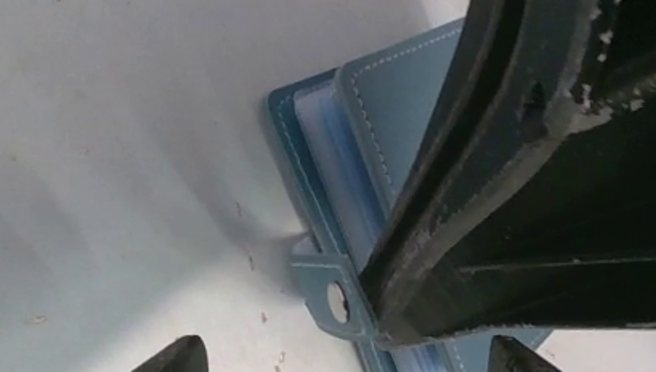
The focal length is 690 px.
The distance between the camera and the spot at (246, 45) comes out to 0.197 meters.
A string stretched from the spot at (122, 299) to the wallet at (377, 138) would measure 0.075 meters.
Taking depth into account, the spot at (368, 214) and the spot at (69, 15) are 0.088 meters apart.
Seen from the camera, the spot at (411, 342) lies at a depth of 0.156 meters.
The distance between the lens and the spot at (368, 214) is 0.189 meters.
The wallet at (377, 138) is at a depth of 0.180 meters.
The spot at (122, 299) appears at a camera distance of 0.168 meters.
